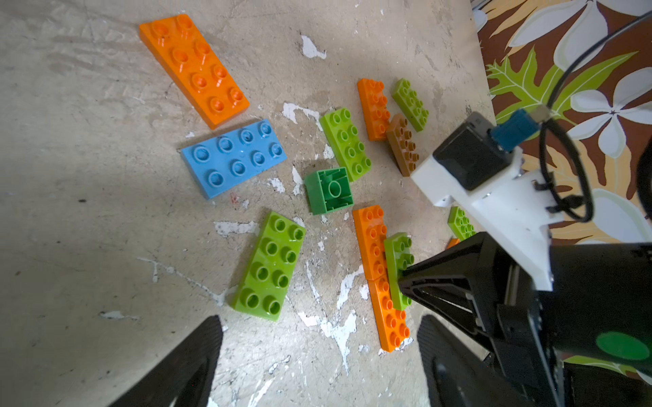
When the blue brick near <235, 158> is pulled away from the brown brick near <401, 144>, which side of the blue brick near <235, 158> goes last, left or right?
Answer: right
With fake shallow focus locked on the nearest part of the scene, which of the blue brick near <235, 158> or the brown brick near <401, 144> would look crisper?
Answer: the blue brick
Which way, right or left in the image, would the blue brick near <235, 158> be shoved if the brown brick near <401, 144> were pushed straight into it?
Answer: left
